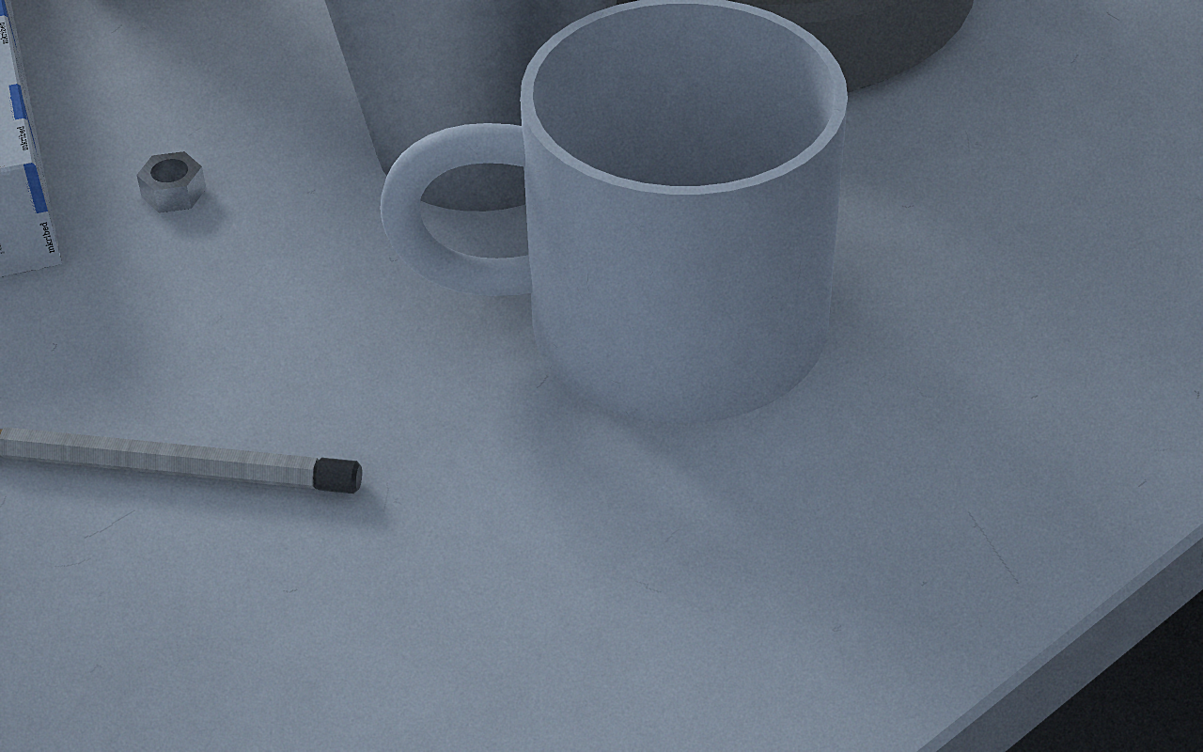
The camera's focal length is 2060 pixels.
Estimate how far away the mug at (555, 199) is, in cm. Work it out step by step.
True size ≈ 11.2 cm
Edge pixels: (384, 185), (837, 223)
Size in pixels = √((837 - 384)² + (223 - 185)²) = 455 px
Depth = focal length · true size / size in pixels = 2060 · 11.2 / 455 = 50.7 cm
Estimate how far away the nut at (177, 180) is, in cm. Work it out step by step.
True size ≈ 1.8 cm
Edge pixels: (139, 186), (203, 177)
Size in pixels = √((203 - 139)² + (186 - 177)²) = 65 px
Depth = focal length · true size / size in pixels = 2060 · 1.8 / 65 = 57.0 cm
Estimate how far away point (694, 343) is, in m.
0.50
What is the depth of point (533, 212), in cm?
50.9
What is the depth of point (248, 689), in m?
0.47
